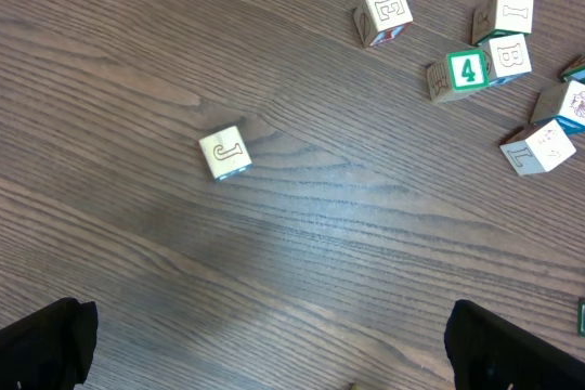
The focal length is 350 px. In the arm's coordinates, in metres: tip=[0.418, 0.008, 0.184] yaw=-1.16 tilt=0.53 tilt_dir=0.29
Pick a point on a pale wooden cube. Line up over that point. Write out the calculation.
Pale wooden cube: pixel (224, 150)
Going straight down, the gripper lands at: (239, 252)
Offset right in the image ~ -0.013 m
Offset up in the image ~ 0.076 m
Image right, in the arm's axes = (cos(yaw), sin(yaw)) = (cos(-1.16), sin(-1.16)) = (0.399, -0.917)
Image up, in the arm's axes = (-sin(yaw), cos(yaw)) = (0.917, 0.399)
Move = offset right * image right + offset up * image up = -0.013 * (0.399, -0.917) + 0.076 * (0.917, 0.399) = (0.065, 0.042) m
Target = tip + move = (0.418, 0.008) + (0.065, 0.042) = (0.483, 0.050) m
Length of the move = sqrt(0.065**2 + 0.042**2) = 0.077 m
Lined up before moving (within 0.02 m)? 0.077 >= 0.02, so no
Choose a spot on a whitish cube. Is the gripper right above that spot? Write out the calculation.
Whitish cube: pixel (503, 17)
Going straight down, the gripper lands at: (239, 252)
Offset right in the image ~ 0.203 m
Offset up in the image ~ 0.185 m
Image right, in the arm's axes = (cos(yaw), sin(yaw)) = (cos(-1.16), sin(-1.16)) = (0.399, -0.917)
Image up, in the arm's axes = (-sin(yaw), cos(yaw)) = (0.917, 0.399)
Move = offset right * image right + offset up * image up = 0.203 * (0.399, -0.917) + 0.185 * (0.917, 0.399) = (0.251, -0.112) m
Target = tip + move = (0.418, 0.008) + (0.251, -0.112) = (0.669, -0.104) m
Length of the move = sqrt(0.251**2 + (-0.112)**2) = 0.275 m
Lined up (within 0.02 m)? 0.275 >= 0.02, so no
